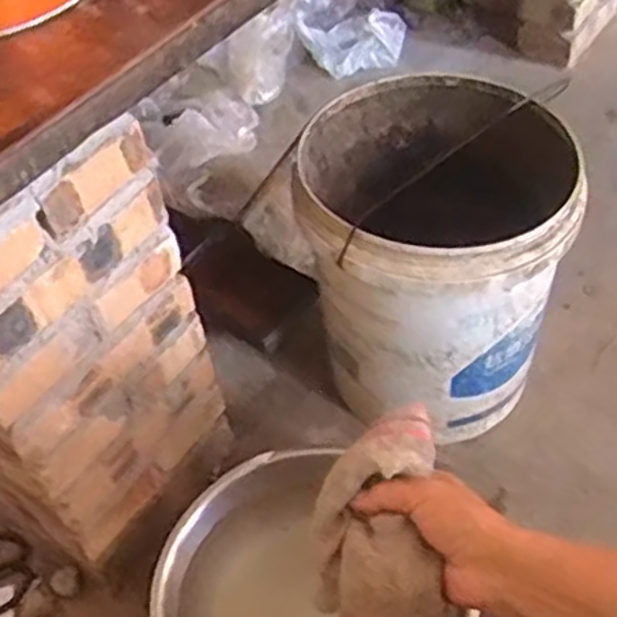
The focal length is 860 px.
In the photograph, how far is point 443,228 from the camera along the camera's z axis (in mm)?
1085

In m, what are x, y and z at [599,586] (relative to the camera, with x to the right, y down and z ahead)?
(0.162, 0.155, 0.467)

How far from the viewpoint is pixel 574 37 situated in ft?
5.155

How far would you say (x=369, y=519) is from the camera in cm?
54.3

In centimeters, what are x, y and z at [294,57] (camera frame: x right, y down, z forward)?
(-2.5, -47.3, 161.7)

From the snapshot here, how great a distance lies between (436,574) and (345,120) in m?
0.617

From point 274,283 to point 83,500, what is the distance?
1.313ft

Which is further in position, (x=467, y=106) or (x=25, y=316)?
(x=467, y=106)

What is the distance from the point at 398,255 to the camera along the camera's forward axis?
0.804m

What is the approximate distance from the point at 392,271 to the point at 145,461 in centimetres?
34.6

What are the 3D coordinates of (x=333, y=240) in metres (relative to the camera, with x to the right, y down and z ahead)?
(0.025, -0.068, 0.851)

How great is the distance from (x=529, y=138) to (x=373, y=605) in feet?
1.968

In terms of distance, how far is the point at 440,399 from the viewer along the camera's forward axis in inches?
39.49

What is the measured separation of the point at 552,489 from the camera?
1.002 metres

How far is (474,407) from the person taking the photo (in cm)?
102.4

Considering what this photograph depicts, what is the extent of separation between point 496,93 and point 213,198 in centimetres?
53.1

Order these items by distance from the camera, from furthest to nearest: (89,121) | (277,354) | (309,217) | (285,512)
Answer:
(277,354) > (285,512) > (309,217) > (89,121)

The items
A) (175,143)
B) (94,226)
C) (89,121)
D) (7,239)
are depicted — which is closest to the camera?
(89,121)

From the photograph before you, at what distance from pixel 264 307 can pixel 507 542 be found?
672 mm

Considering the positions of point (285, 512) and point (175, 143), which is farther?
point (175, 143)

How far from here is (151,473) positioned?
3.109 feet

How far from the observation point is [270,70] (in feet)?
5.081

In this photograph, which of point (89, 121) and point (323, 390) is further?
point (323, 390)
